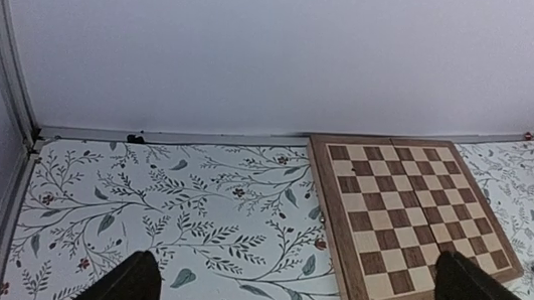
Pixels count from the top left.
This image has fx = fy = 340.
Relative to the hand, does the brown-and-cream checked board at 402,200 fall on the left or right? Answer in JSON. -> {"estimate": "right"}
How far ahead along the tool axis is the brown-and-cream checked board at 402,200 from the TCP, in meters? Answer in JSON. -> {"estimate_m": 0.294}
